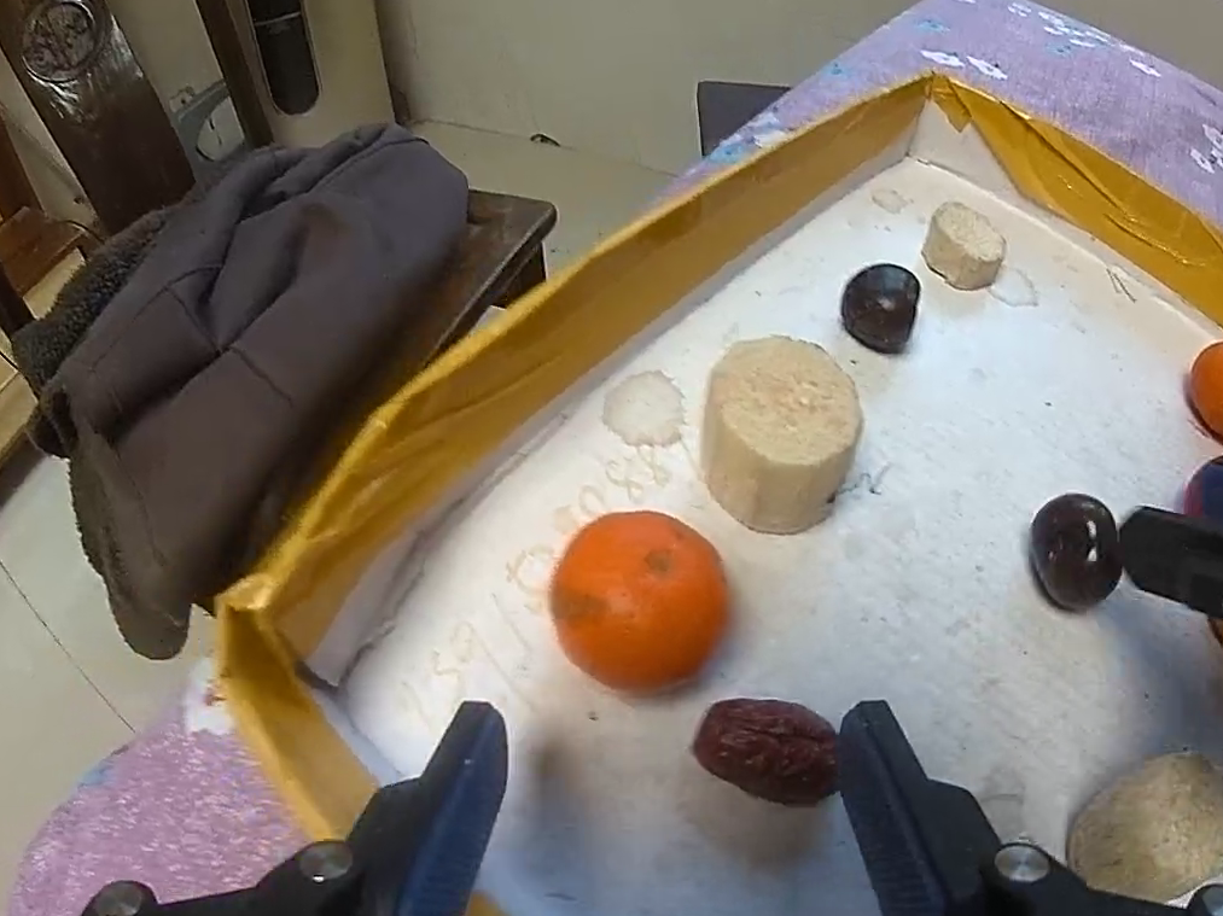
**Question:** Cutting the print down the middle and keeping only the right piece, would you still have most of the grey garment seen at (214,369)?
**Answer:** No

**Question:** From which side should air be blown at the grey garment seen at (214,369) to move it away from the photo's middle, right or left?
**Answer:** Right

